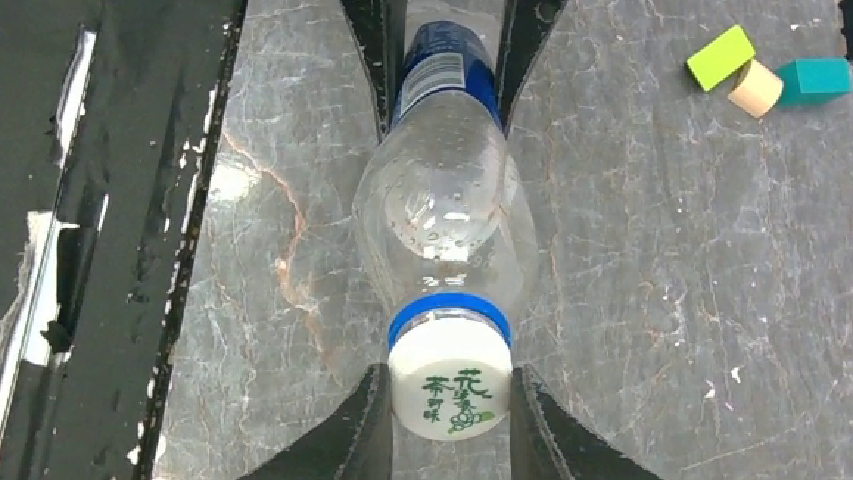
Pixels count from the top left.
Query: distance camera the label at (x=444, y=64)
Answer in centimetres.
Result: about 21.9 centimetres
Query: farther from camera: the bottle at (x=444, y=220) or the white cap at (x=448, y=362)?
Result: the bottle
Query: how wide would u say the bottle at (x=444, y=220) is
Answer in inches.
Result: about 2.1 inches
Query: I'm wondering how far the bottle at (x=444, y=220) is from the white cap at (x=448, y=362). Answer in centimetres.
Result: about 5.2 centimetres
